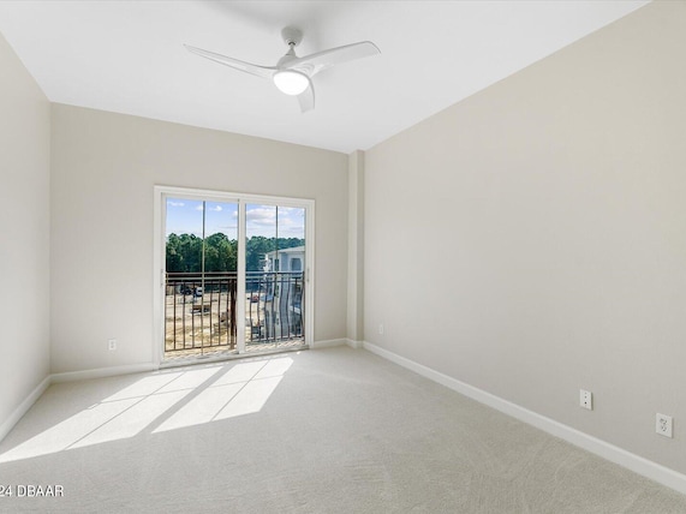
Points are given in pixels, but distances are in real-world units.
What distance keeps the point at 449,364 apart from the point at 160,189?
141 inches

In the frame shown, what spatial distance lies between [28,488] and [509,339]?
10.4 feet

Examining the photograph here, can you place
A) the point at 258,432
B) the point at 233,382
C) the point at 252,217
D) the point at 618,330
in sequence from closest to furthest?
1. the point at 618,330
2. the point at 258,432
3. the point at 233,382
4. the point at 252,217

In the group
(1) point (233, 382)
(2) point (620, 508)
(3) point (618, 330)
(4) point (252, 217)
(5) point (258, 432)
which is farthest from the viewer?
(4) point (252, 217)

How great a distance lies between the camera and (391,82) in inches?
112

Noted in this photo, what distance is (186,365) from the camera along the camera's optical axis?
389 cm

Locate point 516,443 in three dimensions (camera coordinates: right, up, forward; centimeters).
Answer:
(116, -125, 221)

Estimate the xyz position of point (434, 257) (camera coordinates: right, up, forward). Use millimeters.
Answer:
(948, -6, 3446)

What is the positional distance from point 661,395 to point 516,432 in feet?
2.96

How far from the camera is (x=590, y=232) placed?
2143 mm

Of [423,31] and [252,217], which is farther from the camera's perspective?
[252,217]

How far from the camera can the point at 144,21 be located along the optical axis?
86.7 inches

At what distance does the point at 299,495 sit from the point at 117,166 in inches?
140

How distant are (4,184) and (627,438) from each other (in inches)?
171

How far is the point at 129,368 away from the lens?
11.9 feet

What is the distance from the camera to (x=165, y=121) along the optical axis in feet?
12.4

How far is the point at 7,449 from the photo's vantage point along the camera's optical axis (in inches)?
86.5

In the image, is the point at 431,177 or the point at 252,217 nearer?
the point at 431,177

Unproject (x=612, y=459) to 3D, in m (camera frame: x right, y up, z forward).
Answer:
(1.65, -1.24, 2.00)

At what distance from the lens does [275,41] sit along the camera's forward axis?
7.81 feet

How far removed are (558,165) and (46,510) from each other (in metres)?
3.56

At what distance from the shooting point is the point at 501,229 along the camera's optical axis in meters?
2.74

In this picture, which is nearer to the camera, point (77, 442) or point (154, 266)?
point (77, 442)
